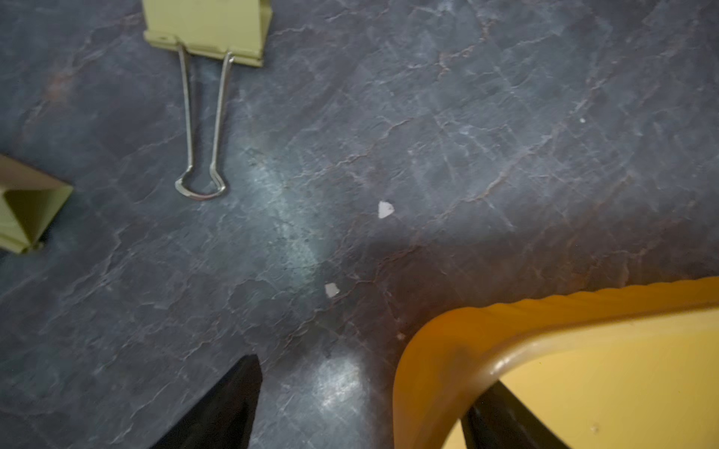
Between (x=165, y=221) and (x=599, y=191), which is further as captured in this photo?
(x=599, y=191)

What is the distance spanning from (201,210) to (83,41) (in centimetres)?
9.6

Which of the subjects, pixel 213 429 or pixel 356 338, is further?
pixel 356 338

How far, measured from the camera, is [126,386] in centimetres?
12.2

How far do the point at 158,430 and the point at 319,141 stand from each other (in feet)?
0.51

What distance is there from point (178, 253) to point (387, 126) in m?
0.12

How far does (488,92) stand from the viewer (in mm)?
142

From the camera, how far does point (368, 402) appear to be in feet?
0.43

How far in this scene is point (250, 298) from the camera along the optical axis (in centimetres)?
12.8

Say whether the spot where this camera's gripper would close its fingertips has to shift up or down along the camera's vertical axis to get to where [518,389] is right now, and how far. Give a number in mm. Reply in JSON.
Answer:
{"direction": "down", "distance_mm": 33}

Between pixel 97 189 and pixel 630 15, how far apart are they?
0.31 metres

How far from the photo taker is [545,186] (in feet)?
0.47

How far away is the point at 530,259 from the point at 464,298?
0.04 metres

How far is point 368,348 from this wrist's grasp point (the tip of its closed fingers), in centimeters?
4.0

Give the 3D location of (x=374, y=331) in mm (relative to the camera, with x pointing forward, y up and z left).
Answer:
(134, -54, -9)

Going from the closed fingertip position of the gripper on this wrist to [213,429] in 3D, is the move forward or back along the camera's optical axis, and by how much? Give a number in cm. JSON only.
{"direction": "back", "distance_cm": 3.0}

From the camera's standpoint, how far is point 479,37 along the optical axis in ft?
0.47

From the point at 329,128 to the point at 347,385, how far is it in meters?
0.13

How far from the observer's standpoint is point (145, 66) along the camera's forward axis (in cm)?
12.6

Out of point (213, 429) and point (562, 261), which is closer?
point (213, 429)

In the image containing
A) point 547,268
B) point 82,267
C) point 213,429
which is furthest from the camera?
point 547,268

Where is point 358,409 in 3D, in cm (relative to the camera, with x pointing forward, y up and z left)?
(13.2, -9.2, -0.1)

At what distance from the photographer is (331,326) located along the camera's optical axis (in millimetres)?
132

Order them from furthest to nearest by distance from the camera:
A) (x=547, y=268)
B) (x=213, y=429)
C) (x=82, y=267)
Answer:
(x=547, y=268) → (x=82, y=267) → (x=213, y=429)

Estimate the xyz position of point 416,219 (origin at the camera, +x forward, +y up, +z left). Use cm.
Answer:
(13.7, 0.1, -3.2)

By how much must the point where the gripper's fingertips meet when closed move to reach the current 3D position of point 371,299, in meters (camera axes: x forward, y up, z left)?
(0.039, 0.012, -0.007)

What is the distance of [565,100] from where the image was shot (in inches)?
5.77
